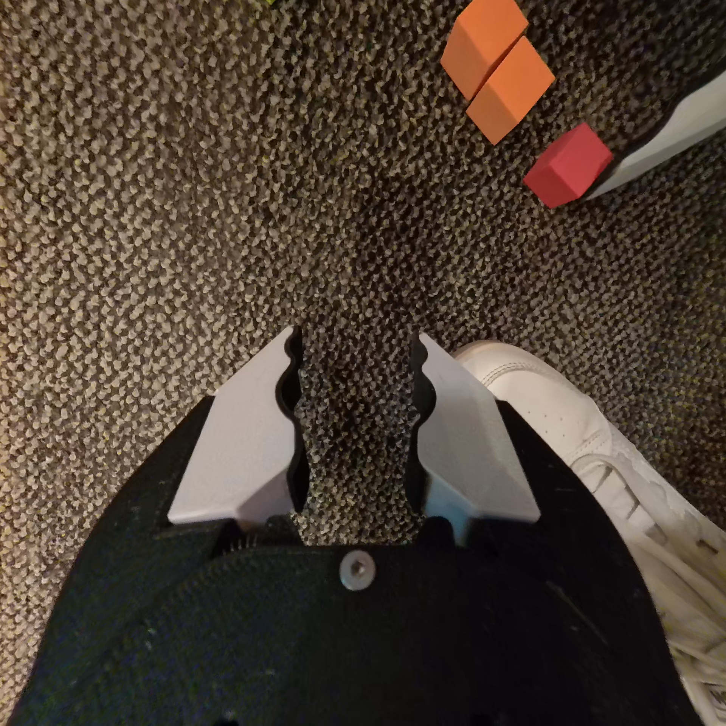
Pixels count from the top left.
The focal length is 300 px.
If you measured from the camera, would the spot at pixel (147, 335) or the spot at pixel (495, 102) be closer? the spot at pixel (495, 102)
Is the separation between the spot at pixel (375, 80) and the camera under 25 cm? yes
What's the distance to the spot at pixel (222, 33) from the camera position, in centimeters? approx. 15.3 cm
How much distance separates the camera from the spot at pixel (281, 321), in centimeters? approx. 18.5 cm
